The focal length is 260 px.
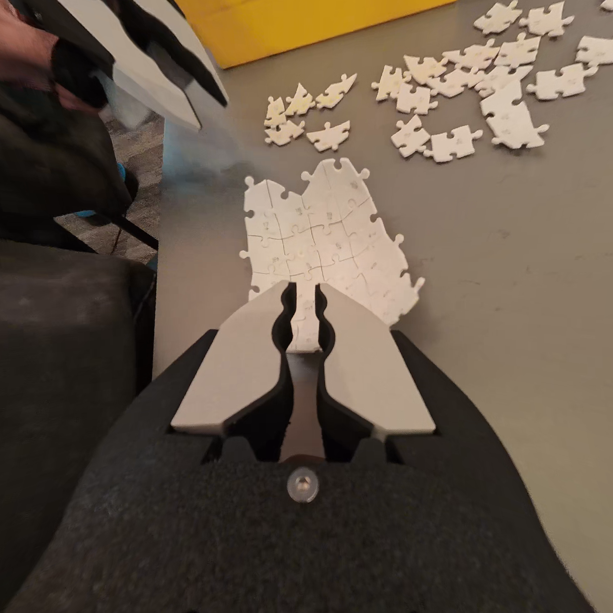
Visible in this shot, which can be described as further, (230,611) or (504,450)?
(504,450)

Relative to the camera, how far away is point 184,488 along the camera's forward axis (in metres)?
0.048

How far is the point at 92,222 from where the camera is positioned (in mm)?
1427

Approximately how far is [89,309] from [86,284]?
0.088ft

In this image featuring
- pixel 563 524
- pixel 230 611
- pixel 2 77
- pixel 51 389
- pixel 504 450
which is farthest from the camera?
pixel 2 77

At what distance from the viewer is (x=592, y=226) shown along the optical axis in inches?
6.17

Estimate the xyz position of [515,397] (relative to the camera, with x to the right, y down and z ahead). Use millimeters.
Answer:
(114, 49, 140)

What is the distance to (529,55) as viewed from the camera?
205 mm

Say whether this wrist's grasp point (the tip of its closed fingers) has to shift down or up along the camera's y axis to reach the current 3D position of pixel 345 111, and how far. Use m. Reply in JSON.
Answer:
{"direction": "up", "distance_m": 0.174}

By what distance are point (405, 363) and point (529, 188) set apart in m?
0.181

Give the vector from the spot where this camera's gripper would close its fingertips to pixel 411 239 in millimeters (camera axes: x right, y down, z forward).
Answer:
(76, -38, 43)

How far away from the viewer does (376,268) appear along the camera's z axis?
0.539ft

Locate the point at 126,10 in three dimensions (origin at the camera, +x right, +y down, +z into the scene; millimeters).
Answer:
(-127, -210, 182)

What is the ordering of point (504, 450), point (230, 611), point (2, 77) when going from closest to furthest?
1. point (230, 611)
2. point (504, 450)
3. point (2, 77)

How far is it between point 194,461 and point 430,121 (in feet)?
0.905

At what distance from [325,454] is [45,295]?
0.216 metres

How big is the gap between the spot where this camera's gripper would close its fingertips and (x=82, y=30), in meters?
0.203

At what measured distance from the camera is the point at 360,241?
0.173 metres

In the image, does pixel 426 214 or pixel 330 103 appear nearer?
pixel 426 214

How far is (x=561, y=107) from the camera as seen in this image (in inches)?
7.34

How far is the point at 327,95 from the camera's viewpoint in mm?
254

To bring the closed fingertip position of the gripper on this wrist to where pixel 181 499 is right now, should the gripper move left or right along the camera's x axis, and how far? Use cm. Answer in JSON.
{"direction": "left", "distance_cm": 2.2}

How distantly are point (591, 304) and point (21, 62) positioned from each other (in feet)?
1.331

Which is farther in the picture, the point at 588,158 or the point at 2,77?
the point at 2,77

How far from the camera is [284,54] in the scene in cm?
29.8

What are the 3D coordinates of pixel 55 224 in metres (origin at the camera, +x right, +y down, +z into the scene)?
(-0.270, -0.088, 0.276)
